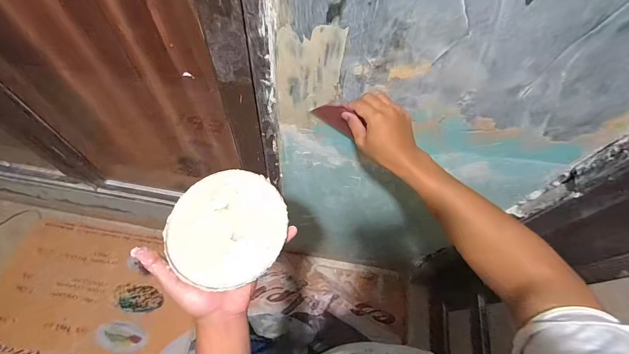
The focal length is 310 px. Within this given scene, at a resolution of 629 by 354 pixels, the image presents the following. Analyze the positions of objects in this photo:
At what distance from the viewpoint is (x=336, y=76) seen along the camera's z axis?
50.7 cm

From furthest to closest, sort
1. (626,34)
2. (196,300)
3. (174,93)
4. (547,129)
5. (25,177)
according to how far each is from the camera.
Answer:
(25,177) → (174,93) → (547,129) → (626,34) → (196,300)

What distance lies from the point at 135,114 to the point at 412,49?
110.3cm

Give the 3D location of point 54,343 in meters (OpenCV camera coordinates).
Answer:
(-1.057, 0.675, 1.202)

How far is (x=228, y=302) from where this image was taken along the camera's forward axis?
1.174ft

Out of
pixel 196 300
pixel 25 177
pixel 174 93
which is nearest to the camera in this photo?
pixel 196 300

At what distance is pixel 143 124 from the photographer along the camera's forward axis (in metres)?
1.218

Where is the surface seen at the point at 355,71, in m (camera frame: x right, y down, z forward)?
(0.064, -0.166, 0.492)

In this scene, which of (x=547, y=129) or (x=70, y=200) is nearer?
(x=547, y=129)

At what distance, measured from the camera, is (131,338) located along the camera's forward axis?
1248 mm

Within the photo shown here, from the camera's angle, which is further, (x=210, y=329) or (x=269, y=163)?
(x=269, y=163)

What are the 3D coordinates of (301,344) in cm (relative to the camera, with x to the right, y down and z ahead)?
(-5.7, 70.7, 130.4)

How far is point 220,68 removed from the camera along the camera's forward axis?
0.542 meters

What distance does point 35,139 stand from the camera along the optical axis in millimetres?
894

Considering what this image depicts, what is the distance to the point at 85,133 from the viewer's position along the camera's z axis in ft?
3.323

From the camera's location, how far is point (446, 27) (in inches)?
16.09

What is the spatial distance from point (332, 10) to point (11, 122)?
0.961 metres

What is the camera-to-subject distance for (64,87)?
3.012 feet

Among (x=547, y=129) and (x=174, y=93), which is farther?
(x=174, y=93)

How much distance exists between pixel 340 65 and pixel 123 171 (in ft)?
3.458

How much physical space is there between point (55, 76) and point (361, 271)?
133.1cm

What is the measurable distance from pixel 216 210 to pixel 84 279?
1.401 metres

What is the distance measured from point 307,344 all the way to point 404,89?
3.858 feet
